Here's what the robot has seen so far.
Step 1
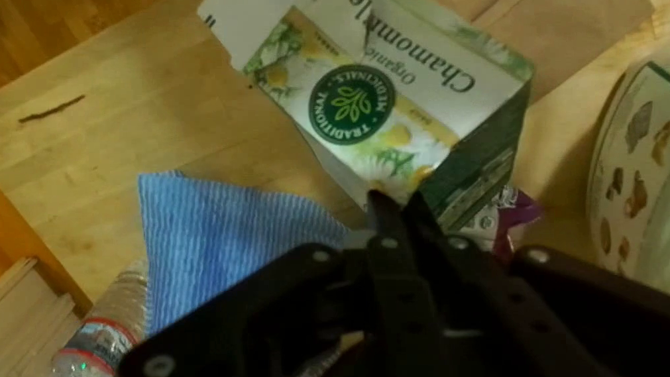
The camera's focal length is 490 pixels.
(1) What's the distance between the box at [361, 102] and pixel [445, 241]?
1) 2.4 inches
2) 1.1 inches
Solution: 1) 2.4 inches
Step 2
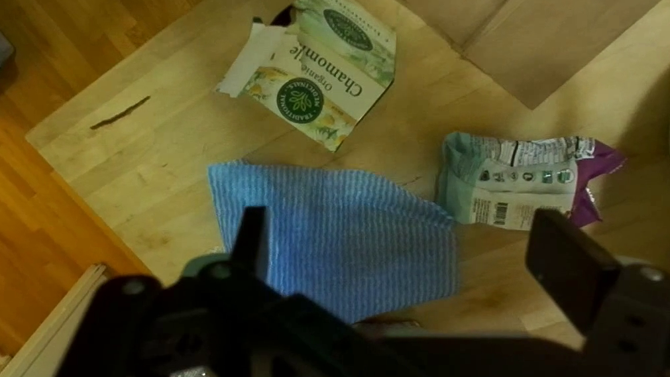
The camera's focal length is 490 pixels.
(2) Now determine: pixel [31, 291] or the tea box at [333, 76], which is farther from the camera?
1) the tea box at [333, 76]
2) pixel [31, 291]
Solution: 2) pixel [31, 291]
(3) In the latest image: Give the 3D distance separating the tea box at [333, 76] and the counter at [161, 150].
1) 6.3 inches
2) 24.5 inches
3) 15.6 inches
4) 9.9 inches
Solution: 4) 9.9 inches
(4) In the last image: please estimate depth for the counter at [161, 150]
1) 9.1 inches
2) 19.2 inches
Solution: 2) 19.2 inches
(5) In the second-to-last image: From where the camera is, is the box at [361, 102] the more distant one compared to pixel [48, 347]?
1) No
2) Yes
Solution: 1) No
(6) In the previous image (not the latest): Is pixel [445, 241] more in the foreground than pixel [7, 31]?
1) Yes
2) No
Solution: 1) Yes
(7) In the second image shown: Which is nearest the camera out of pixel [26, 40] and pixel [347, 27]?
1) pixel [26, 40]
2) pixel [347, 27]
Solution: 2) pixel [347, 27]
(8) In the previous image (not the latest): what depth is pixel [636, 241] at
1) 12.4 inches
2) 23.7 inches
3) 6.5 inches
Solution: 1) 12.4 inches
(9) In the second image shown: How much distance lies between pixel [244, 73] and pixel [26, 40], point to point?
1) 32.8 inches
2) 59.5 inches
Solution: 2) 59.5 inches
